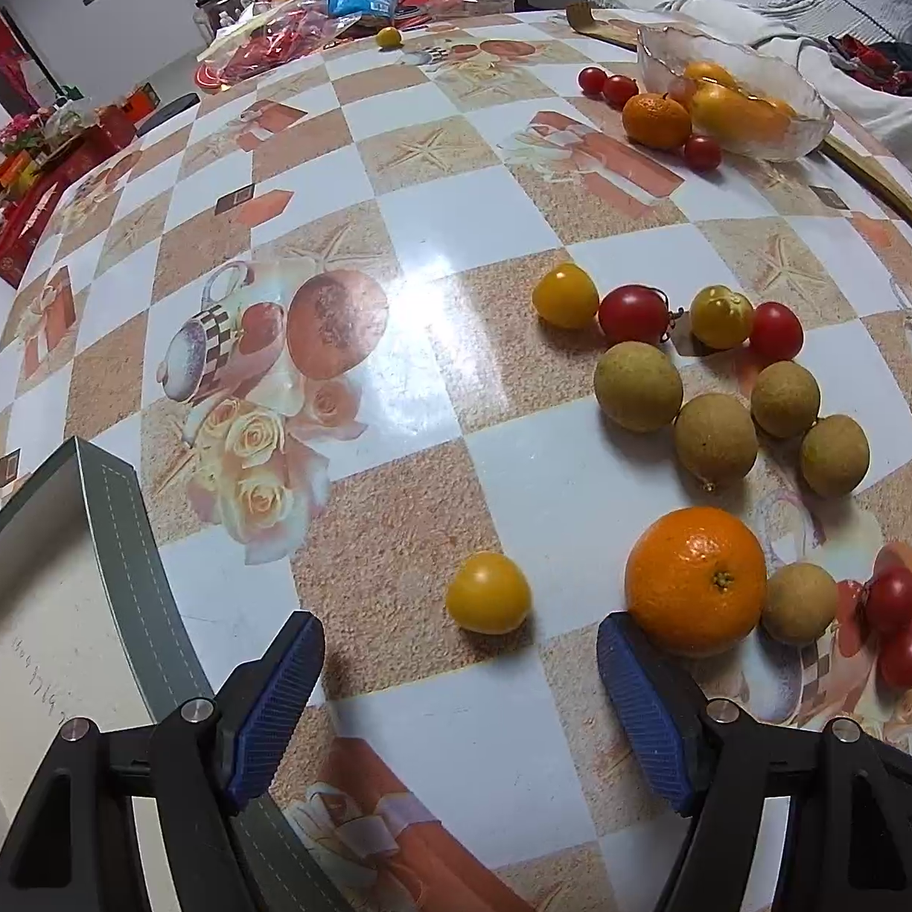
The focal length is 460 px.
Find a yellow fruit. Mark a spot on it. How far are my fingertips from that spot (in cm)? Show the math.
Where the fingertips would meet: at (459, 616), depth ≈ 13.1 cm
Yellow fruit: at (490, 598), depth ≈ 11.1 cm
Forward = object depth - fingertip depth = 11.1 - 13.1 = -2.0 cm
Right of the fingertips ≈ 0.8 cm
Down from the fingertips ≈ -1.0 cm
Straight-line distance = √(forward² + right² + down²) = √((-2.0)² + 0.8² + (-1.0)²) = 2.4 cm
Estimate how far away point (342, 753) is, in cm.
12.1
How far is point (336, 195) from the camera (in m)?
0.186
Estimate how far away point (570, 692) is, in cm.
11.9
